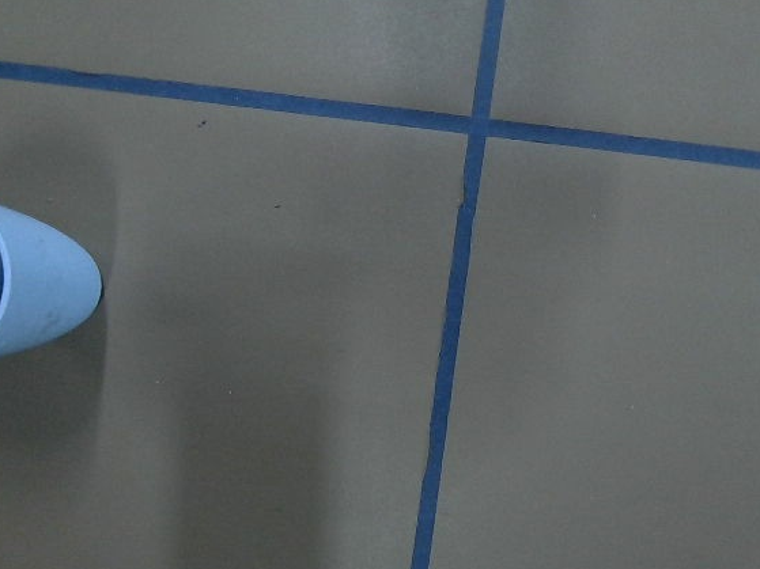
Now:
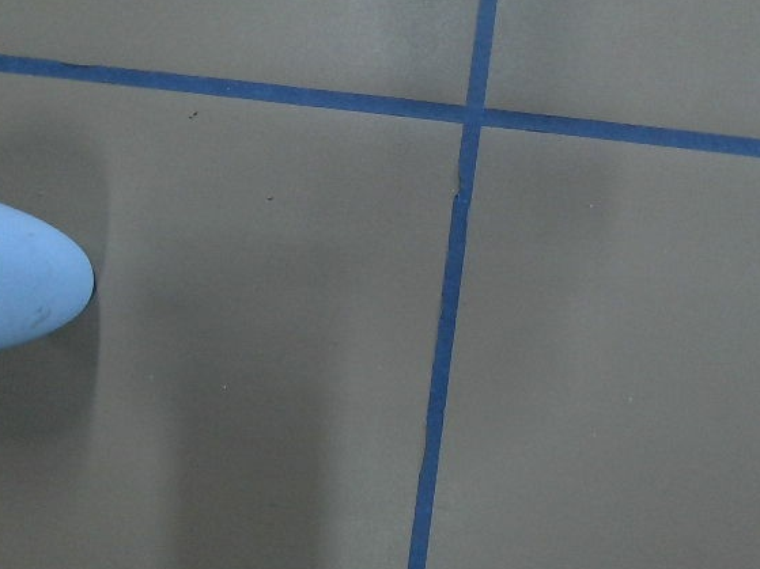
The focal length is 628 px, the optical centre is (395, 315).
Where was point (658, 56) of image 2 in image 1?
[661, 69]
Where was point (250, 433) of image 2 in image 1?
[255, 439]
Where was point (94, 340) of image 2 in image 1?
[101, 345]
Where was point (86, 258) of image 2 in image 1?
[94, 264]
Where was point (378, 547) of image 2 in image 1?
[381, 553]
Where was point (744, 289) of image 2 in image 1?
[745, 300]
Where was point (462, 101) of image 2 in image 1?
[468, 112]
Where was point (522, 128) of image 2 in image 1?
[527, 139]
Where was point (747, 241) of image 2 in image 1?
[747, 251]
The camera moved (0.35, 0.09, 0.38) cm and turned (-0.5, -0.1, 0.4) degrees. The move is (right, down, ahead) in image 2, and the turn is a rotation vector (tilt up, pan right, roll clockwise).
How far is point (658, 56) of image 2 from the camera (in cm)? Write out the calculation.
Match in image 1: (661, 69)
Lens distortion: small
With the camera's turn undone = (661, 69) rotated by (0.5, 0.1, -0.4) degrees = (661, 61)
Parallax in y = 61 - 56 = 5 px, too small to triangulate
Depth ≈ 35.4 cm
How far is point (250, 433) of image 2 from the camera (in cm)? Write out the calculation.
Match in image 1: (255, 439)
Lens distortion: small
With the camera's turn undone = (255, 439) rotated by (0.5, 0.1, -0.4) degrees = (257, 434)
Parallax in x = 257 - 250 = 7 px, too small to triangulate
Depth ≈ 36.6 cm
